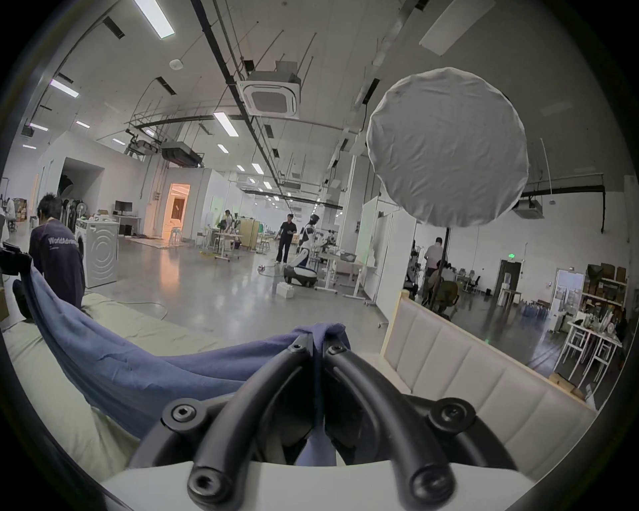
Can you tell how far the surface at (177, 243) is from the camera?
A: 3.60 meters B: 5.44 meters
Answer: B
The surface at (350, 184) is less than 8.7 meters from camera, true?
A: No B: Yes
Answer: B
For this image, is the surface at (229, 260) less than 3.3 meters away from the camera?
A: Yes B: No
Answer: B
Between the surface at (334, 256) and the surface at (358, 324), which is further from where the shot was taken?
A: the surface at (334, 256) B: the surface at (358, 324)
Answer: A
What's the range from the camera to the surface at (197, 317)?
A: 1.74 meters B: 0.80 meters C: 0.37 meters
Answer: A
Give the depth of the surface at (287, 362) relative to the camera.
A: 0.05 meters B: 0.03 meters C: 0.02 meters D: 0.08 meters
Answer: D
